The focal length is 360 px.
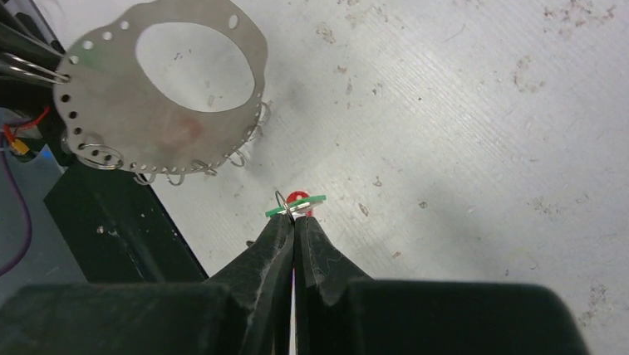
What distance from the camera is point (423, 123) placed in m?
0.27

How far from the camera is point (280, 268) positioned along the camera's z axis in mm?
87

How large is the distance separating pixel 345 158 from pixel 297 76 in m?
0.08

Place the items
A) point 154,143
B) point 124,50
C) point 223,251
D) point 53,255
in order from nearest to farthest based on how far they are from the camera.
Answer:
point 124,50
point 154,143
point 223,251
point 53,255

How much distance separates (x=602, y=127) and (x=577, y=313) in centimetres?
12.1

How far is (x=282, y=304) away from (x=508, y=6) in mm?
269

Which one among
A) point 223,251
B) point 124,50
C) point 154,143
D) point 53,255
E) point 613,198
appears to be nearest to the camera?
point 124,50

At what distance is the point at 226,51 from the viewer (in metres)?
0.33

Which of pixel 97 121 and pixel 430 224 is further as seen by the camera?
pixel 430 224

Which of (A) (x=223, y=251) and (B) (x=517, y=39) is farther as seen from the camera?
(A) (x=223, y=251)

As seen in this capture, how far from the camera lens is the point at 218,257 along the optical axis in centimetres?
33.2

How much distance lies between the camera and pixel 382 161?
281 millimetres

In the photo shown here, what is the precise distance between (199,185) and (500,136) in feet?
0.84

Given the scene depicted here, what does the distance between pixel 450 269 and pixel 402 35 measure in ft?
0.58

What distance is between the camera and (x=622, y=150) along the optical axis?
23.0 centimetres

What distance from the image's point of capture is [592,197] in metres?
0.23

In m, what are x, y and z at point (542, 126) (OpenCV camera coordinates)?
(0.152, -0.034, 0.245)

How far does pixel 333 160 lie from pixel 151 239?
0.21 meters

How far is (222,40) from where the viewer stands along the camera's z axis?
0.33m

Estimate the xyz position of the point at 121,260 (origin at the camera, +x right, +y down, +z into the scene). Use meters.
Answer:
(-0.203, 0.087, 0.370)

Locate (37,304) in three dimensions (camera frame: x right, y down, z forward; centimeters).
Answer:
(-2.5, 1.2, 3.1)

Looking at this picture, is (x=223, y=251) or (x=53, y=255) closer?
(x=223, y=251)

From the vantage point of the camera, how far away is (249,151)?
0.32m
